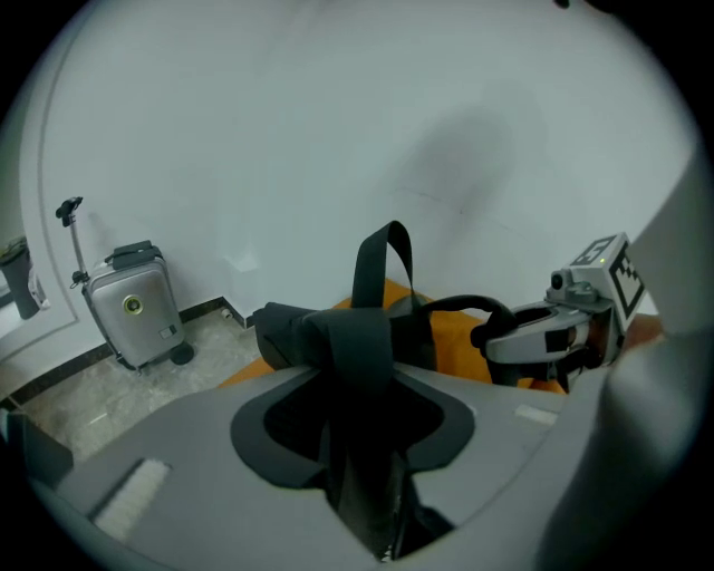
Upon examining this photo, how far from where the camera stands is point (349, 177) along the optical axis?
21.17 inches

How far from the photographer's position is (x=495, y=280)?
16.26 inches

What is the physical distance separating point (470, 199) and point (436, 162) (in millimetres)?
147

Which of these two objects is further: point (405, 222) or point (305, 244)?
point (305, 244)

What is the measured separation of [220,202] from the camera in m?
0.713

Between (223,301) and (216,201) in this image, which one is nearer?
(216,201)

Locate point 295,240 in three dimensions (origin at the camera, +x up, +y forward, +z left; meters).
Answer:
(0.192, 0.724, 0.274)

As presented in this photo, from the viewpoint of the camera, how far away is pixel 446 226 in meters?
0.446

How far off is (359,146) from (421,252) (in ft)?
1.384

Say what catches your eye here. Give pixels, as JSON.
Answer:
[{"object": "black shoulder strap", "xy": [351, 369]}]

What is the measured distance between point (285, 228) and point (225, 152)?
1.769 feet

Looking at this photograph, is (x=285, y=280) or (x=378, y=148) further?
(x=285, y=280)

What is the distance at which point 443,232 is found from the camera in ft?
1.494

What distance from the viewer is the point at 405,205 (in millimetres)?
484

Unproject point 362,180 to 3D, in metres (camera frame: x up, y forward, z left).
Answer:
(0.350, 0.522, -0.021)

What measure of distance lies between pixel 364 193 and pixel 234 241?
844 mm

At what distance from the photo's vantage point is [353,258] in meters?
0.612

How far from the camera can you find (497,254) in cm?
39.7
